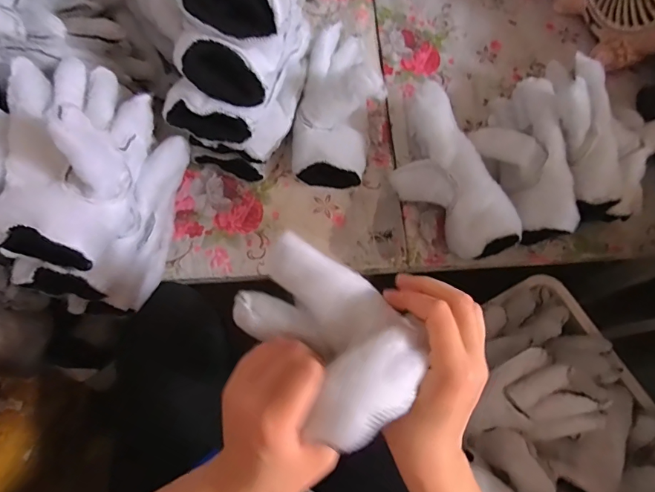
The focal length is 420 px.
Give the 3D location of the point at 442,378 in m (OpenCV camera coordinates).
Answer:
(0.071, 0.082, 0.262)

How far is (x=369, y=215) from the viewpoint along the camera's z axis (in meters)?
0.599

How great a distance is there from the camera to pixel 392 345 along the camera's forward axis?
0.876 feet

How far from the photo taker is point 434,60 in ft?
2.281

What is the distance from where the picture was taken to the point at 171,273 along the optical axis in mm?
562

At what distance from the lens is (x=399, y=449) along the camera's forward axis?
276mm

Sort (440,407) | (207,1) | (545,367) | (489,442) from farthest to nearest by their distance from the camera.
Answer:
1. (489,442)
2. (545,367)
3. (207,1)
4. (440,407)

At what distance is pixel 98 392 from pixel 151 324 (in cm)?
12.5

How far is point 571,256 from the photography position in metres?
0.606

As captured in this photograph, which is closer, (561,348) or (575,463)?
(575,463)

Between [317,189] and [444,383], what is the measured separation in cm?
39.9

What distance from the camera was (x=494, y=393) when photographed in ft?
1.804

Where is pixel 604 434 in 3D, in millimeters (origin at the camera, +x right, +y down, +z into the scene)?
(358, 243, 544)

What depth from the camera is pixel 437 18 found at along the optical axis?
2.354ft

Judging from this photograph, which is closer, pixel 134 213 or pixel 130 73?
pixel 134 213

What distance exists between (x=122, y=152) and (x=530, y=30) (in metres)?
0.684

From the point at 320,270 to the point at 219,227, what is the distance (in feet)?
1.030

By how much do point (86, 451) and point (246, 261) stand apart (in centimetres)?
40.2

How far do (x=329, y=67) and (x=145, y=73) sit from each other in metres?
0.253

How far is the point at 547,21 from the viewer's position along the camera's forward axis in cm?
72.7

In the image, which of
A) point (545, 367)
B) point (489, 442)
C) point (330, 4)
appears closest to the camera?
point (545, 367)

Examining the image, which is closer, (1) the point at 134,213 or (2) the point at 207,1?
(2) the point at 207,1

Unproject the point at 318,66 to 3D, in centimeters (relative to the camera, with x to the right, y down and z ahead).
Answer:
(-1.3, -24.4, 57.2)
